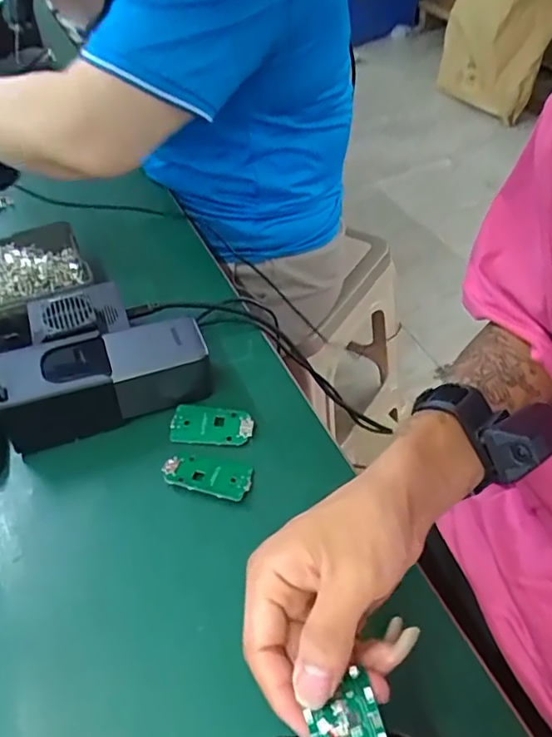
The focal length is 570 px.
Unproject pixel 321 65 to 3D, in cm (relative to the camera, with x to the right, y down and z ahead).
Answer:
(5.0, -33.7, 63.4)

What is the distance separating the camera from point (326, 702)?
25.0 cm

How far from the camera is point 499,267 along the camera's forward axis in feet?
1.40

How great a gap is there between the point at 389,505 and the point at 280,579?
2.58 inches

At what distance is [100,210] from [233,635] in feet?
1.58

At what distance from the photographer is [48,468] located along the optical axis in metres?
0.43

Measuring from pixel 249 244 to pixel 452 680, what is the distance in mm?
557

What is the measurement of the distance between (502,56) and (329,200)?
185.6 centimetres

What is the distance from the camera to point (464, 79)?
7.272ft

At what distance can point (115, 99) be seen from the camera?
579 millimetres

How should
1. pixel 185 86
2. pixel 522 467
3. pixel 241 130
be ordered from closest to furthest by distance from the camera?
pixel 522 467, pixel 185 86, pixel 241 130

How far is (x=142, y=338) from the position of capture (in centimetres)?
45.1

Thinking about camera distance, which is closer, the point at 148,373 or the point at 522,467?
the point at 522,467

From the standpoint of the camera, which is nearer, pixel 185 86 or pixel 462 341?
pixel 185 86

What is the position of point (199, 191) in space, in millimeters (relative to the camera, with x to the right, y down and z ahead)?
(-95, -220, 709)

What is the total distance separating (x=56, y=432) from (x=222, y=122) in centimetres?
37.4

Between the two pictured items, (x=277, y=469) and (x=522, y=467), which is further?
(x=277, y=469)

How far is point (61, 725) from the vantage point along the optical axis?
0.32m

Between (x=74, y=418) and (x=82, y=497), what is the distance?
0.06 meters

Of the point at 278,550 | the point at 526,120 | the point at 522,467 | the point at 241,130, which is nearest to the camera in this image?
the point at 278,550

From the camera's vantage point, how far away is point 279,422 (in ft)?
1.48

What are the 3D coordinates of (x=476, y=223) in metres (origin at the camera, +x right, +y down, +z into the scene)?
(0.711, -0.514, 2.019)

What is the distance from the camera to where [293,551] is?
281mm
